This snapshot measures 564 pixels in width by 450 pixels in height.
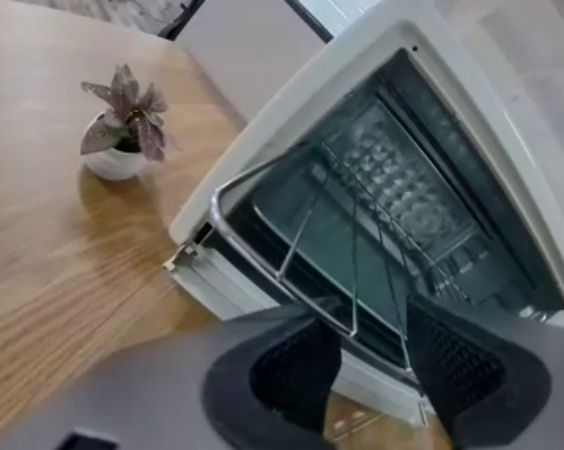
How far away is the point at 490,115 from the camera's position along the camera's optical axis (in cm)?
9.0

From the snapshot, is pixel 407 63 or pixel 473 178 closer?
pixel 407 63

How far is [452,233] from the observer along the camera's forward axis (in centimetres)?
36.5

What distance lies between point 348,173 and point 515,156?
293 millimetres

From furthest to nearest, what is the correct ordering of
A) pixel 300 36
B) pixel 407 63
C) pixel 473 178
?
pixel 300 36
pixel 473 178
pixel 407 63

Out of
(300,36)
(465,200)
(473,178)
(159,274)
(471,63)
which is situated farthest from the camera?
(300,36)

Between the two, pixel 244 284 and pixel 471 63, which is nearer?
pixel 471 63

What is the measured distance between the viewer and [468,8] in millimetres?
1188

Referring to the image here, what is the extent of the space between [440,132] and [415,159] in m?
0.21

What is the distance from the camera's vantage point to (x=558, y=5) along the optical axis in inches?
26.74

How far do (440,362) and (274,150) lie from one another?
0.14 metres

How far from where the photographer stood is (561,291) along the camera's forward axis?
12.9cm

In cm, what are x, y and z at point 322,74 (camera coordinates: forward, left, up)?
(11.6, -1.8, 8.4)

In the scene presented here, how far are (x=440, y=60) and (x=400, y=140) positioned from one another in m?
0.26

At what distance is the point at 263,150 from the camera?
0.493 feet

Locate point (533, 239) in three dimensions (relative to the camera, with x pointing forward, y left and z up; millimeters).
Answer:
(121, -192, -22)

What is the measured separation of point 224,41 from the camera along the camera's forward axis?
0.45 meters

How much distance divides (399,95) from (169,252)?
0.796 feet

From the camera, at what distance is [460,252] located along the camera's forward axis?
34.0 centimetres

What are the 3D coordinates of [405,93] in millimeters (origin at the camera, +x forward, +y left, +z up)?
(144, -88, 99)

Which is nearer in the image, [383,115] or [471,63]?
[471,63]

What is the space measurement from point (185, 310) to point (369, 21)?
24.3 centimetres

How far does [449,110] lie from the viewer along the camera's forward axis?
10.9 centimetres
